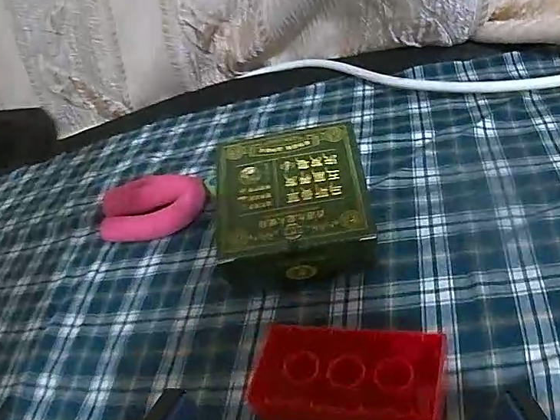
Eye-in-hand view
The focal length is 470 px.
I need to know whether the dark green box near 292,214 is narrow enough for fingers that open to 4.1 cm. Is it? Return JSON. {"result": false}
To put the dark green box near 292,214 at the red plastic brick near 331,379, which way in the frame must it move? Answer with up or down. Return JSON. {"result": "down"}
